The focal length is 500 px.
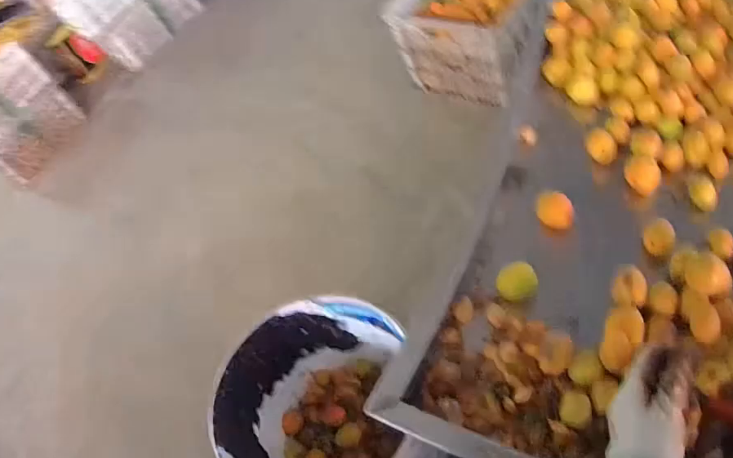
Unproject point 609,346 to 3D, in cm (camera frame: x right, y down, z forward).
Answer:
(25.1, 11.2, 45.6)

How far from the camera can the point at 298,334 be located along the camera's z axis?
777 mm

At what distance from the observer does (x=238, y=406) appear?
725 mm

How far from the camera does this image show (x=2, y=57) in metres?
1.83

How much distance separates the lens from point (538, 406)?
0.47 metres

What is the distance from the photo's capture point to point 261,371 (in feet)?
2.50

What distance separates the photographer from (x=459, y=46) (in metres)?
1.16

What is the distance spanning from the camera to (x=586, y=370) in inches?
18.36

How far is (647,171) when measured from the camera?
0.57 metres

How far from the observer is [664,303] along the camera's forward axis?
456 millimetres
